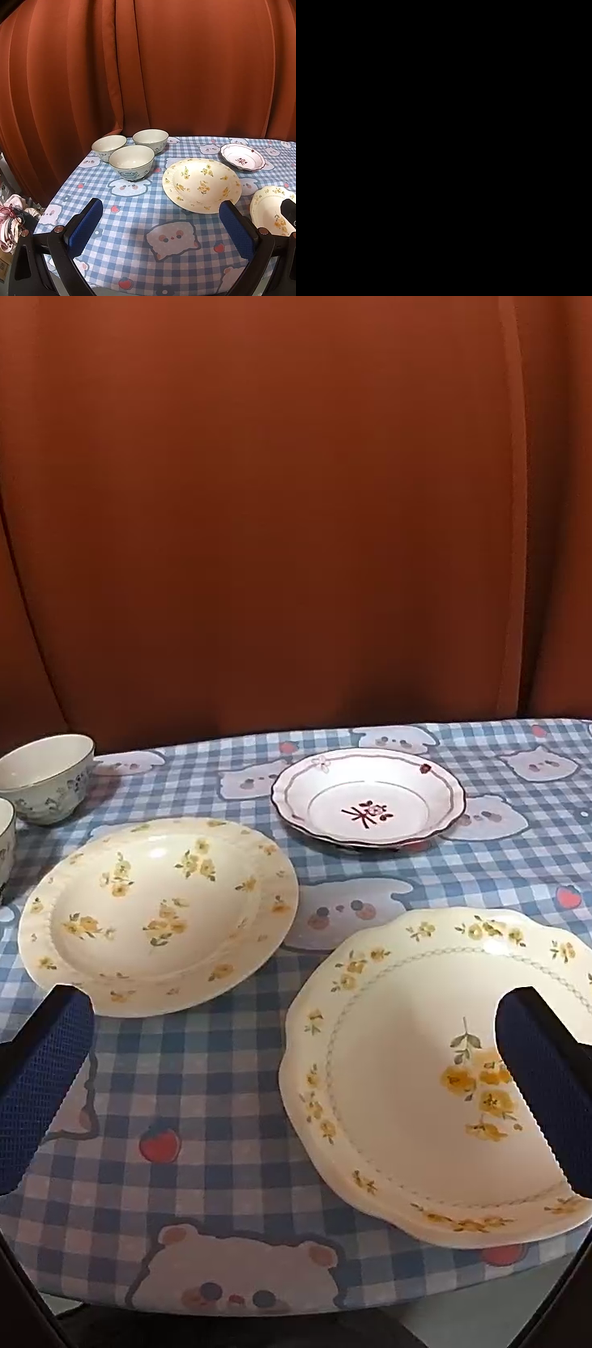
Seen from the camera, the surface at (175, 217) lies at a depth of 27.6 centimetres.
The range from the camera to the red motif seen at (243, 157) is 43.8 centimetres.
Between the surface at (67, 188) and the surface at (67, 170), the one that comes first in depth is the surface at (67, 188).
Relative to the surface at (154, 226), the surface at (107, 167) is further back by 20.4 centimetres.
The Euclidean distance from the red motif seen at (243, 157) to the surface at (67, 170) measures 88.6 centimetres.
